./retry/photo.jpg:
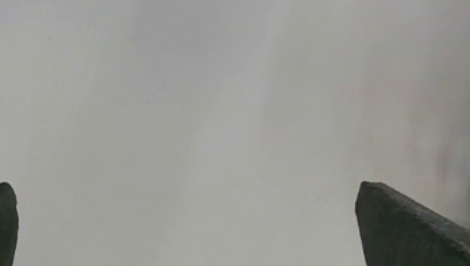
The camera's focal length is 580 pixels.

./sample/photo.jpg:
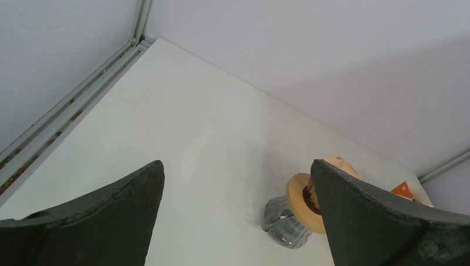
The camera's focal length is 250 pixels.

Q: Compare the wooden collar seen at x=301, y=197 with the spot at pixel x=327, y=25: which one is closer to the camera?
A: The wooden collar seen at x=301, y=197 sits closer.
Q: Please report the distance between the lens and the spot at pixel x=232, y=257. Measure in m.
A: Its depth is about 0.438m.
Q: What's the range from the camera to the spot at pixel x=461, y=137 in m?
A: Looks like 0.873m.
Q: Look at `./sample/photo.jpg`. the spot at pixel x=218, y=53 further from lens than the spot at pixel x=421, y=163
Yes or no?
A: No
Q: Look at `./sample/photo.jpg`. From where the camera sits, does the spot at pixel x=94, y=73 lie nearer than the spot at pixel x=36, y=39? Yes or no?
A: No
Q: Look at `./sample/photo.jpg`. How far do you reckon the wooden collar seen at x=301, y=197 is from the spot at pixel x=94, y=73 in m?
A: My estimate is 0.542m.
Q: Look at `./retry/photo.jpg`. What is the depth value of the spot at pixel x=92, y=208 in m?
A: Looks like 0.363m.
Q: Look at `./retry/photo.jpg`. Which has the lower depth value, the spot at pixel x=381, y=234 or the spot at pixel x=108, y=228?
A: The spot at pixel x=381, y=234.
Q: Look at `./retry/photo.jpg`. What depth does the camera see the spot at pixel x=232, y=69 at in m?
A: Maybe 0.393m.
